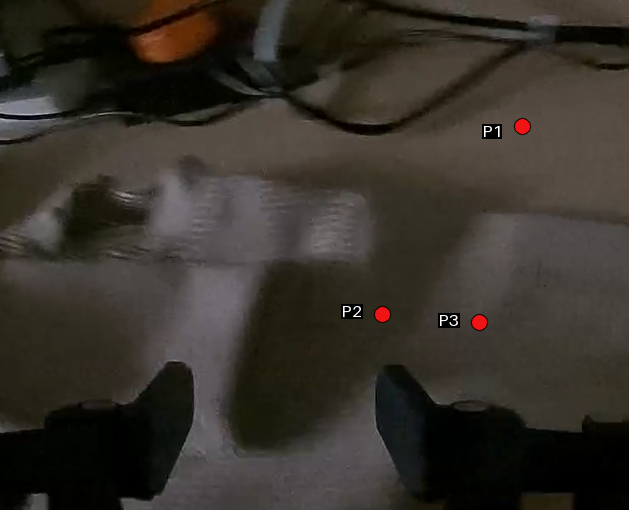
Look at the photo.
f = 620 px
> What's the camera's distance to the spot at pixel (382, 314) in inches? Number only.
9.6
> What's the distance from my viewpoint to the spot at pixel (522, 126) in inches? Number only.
12.1
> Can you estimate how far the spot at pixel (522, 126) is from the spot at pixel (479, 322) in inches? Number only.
4.9
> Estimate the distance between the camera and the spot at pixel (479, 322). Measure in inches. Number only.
9.3
